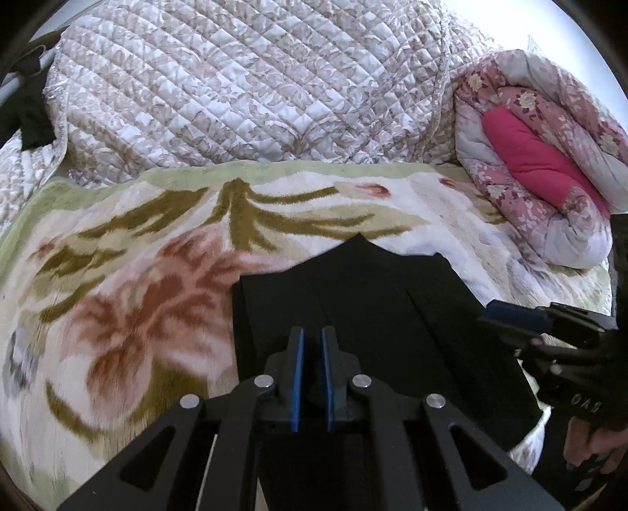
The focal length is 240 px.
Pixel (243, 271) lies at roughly 22cm from the camera.
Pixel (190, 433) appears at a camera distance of 5cm.
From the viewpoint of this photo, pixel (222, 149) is 35cm away.
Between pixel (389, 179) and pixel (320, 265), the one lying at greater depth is pixel (389, 179).
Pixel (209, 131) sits 33cm from the camera.
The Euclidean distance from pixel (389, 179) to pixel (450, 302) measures 28cm.
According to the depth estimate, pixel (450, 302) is 17cm from the camera.
